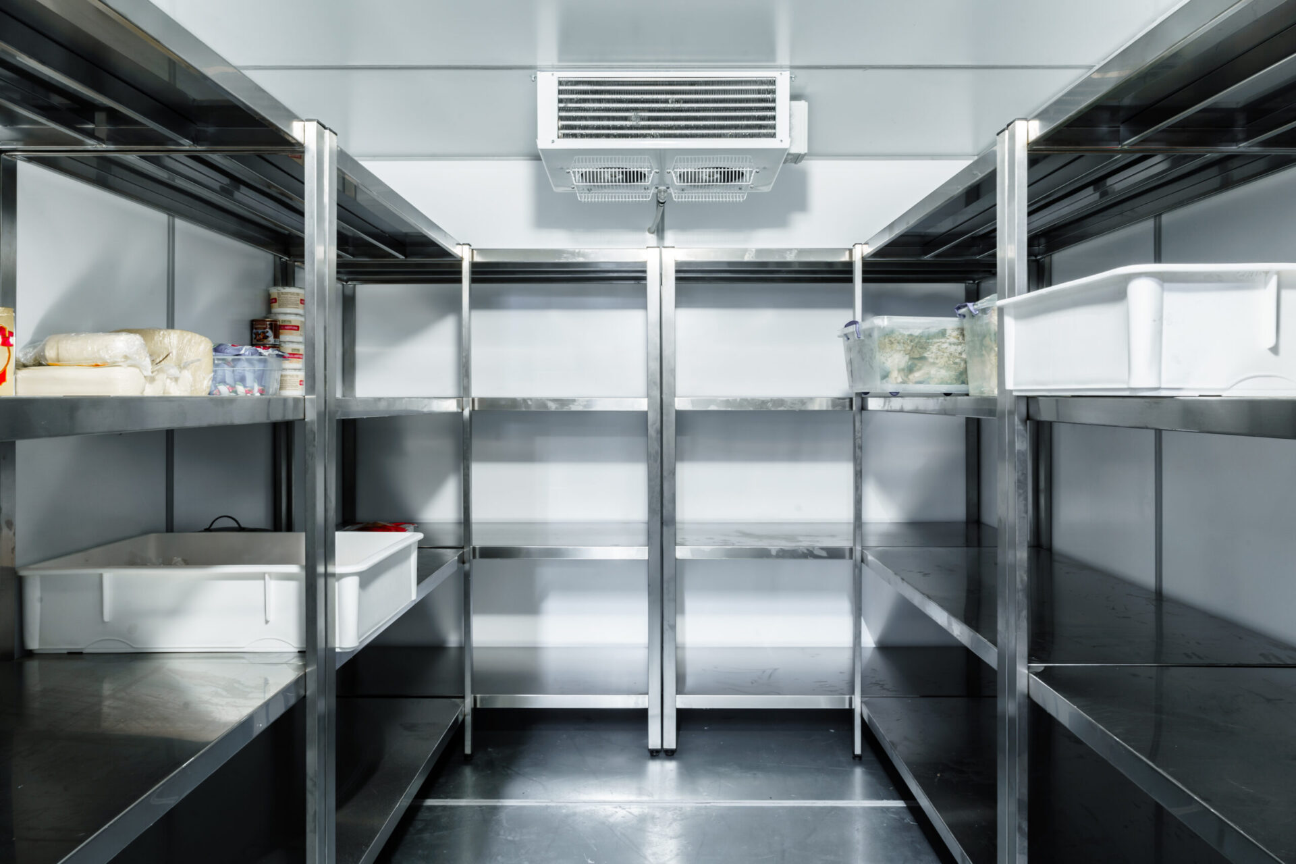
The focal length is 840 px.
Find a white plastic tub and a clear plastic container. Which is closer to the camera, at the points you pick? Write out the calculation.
White plastic tub: pixel (209, 593), depth: about 147.5 cm
Clear plastic container: pixel (906, 355), depth: about 198.6 cm
Depths: 147.5 < 198.6
Answer: white plastic tub
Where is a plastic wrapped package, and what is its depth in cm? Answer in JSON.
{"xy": [88, 352], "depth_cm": 125.1}
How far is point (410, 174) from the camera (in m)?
2.68
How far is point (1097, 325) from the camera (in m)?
1.22
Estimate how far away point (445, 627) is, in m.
2.80
